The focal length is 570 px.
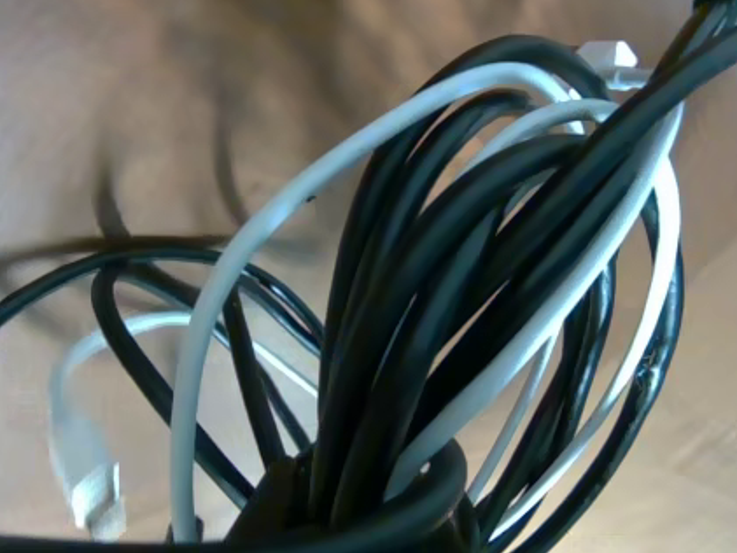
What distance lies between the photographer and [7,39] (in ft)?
0.33

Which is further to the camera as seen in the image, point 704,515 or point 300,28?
point 704,515

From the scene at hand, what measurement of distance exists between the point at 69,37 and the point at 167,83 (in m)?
0.02

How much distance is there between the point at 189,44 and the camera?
0.12m

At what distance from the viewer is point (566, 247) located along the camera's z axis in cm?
7.8

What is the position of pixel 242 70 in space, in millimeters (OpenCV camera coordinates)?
(-30, -49, 134)

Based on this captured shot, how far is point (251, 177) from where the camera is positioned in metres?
0.16

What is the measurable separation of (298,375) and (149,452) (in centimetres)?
6.6

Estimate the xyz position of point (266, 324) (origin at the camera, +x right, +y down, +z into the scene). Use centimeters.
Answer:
(-3.7, 1.7, 20.4)

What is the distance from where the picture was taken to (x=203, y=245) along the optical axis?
0.17 meters

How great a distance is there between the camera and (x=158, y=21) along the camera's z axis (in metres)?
0.11

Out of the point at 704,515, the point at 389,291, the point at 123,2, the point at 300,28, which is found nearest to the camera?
the point at 389,291

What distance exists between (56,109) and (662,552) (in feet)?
3.00

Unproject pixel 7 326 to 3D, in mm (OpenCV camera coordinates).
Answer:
(-93, 13, 141)

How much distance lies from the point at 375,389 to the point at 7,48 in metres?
0.09

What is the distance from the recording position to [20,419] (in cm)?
16.7

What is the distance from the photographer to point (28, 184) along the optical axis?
120 mm

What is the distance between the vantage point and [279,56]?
0.14 m

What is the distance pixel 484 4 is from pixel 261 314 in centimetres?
12.1

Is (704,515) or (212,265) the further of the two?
(704,515)

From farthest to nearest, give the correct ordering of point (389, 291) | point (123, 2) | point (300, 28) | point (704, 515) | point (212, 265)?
1. point (704, 515)
2. point (212, 265)
3. point (300, 28)
4. point (123, 2)
5. point (389, 291)

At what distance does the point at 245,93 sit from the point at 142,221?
0.139ft

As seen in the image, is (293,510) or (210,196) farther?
(210,196)
